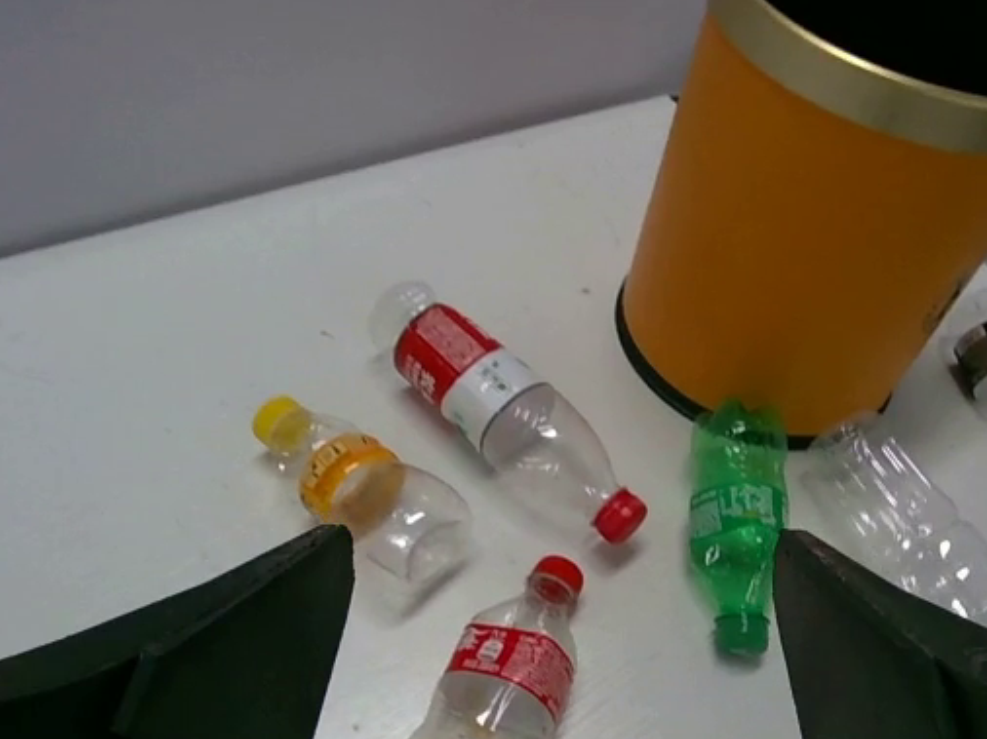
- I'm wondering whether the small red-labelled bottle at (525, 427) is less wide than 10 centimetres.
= Yes.
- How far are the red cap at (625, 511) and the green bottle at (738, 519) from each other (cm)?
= 6.7
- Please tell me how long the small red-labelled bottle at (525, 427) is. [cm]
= 22.6
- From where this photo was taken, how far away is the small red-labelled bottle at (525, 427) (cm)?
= 46.8
